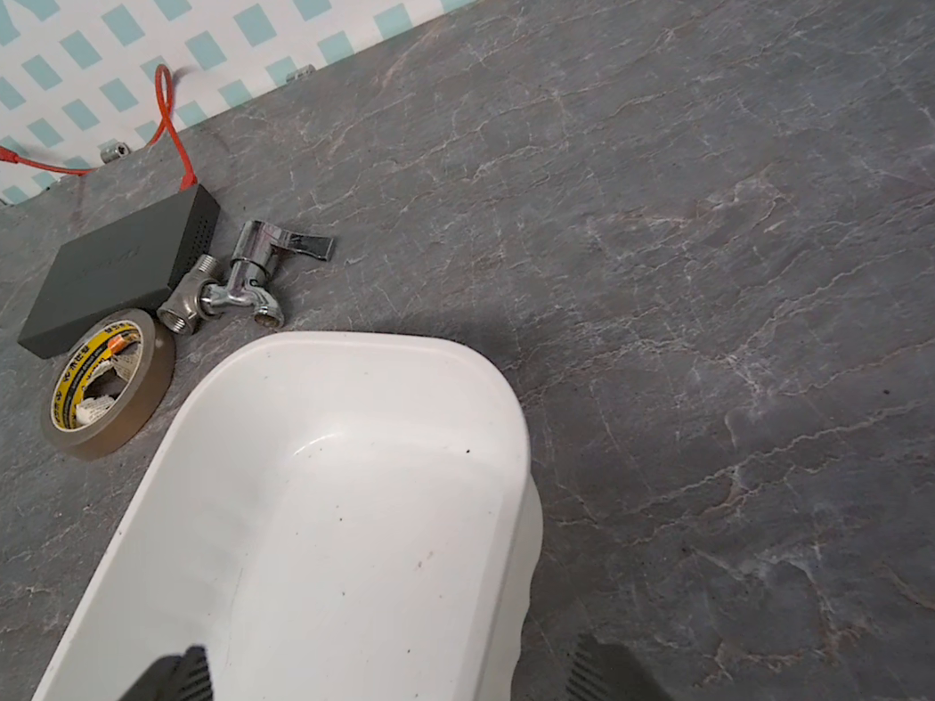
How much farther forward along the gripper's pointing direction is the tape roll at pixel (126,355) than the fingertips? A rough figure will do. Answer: 12 in along the approach axis.
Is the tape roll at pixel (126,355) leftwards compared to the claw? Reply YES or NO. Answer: YES
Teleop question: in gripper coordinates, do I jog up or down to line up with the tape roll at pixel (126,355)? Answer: You'd move down.
